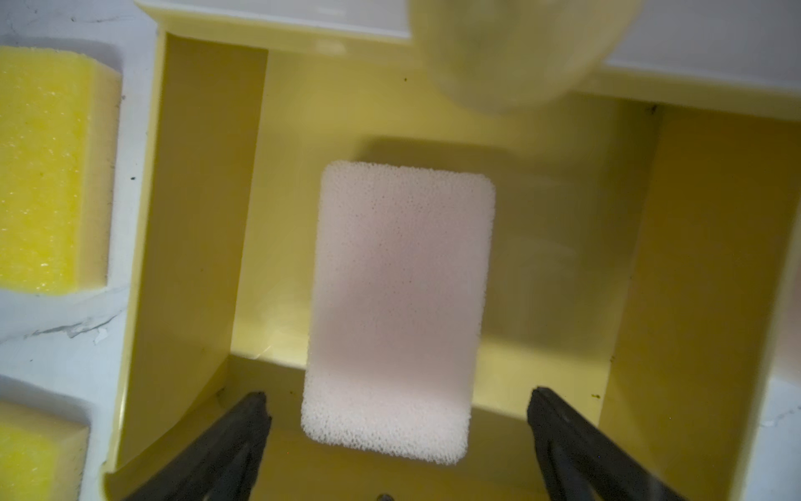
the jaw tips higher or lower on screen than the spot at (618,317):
Lower
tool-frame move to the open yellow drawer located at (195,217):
8.1 cm to the left, 4.7 cm up and 4.1 cm forward
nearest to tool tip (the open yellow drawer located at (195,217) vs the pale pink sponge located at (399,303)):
The pale pink sponge
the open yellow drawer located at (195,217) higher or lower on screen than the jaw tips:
Higher
